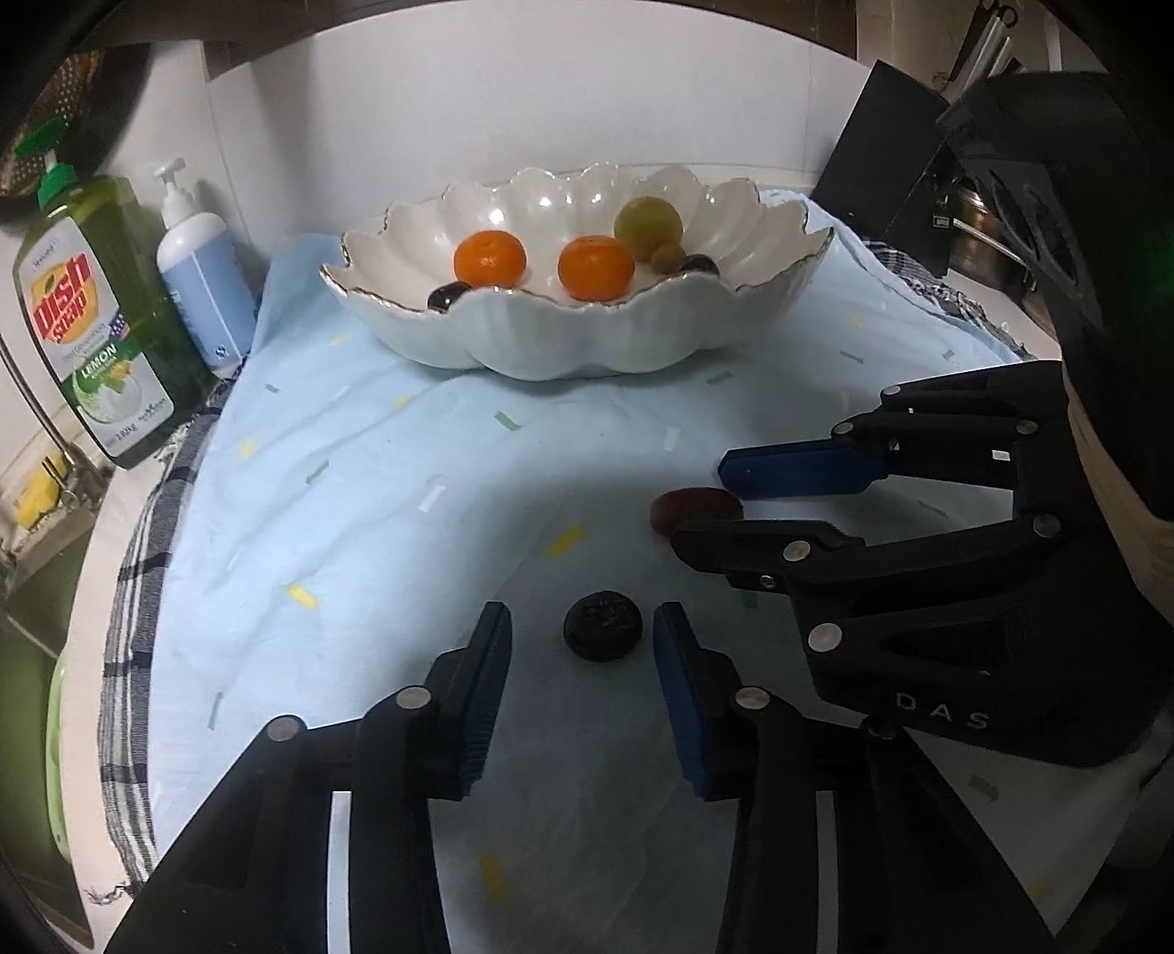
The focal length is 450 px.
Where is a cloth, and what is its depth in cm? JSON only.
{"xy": [412, 470], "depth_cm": 17.6}
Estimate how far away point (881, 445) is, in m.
0.109
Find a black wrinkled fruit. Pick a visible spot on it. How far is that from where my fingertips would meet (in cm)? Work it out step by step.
Where the fingertips would meet: at (581, 616), depth: about 13.1 cm
Black wrinkled fruit: at (604, 628), depth: about 12.3 cm
Forward = object depth - fingertip depth = 12.3 - 13.1 = -0.8 cm
Right of the fingertips: about 0.6 cm
Down from the fingertips: about 0.2 cm
Distance = sqrt(forward^2 + right^2 + down^2) = sqrt((-0.8)^2 + 0.6^2 + 0.2^2) = 1.0 cm
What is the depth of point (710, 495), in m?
0.148
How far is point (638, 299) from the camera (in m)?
0.133
